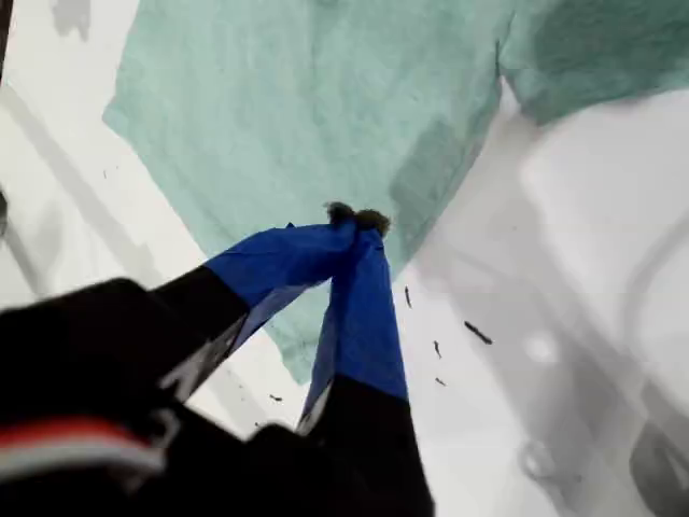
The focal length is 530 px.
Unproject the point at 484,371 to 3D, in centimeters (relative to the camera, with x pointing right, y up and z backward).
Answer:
(7.4, -5.8, -27.5)

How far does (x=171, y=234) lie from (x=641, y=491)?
0.338 meters

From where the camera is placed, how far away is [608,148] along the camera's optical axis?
21.9cm

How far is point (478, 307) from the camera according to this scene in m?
0.270

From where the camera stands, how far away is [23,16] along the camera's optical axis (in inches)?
17.47

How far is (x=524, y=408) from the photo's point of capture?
0.266m

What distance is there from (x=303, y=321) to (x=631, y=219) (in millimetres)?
194

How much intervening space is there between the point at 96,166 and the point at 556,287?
0.373m

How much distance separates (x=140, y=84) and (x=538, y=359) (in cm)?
31.2

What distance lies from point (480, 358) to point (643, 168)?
0.117 metres

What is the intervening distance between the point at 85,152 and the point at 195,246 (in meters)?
0.141

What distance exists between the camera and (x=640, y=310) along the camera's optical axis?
0.226 m

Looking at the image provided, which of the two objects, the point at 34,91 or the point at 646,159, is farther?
the point at 34,91

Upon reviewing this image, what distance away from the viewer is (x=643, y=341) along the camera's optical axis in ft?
0.748

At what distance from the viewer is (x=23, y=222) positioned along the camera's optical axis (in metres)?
0.535

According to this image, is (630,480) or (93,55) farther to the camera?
(93,55)

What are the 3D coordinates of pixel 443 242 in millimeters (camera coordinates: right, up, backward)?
(53, 8, -274)

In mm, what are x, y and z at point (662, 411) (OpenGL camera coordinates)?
(139, -66, -230)

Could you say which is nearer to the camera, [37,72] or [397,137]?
[397,137]

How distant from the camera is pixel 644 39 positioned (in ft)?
0.647

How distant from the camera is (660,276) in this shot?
0.218 metres
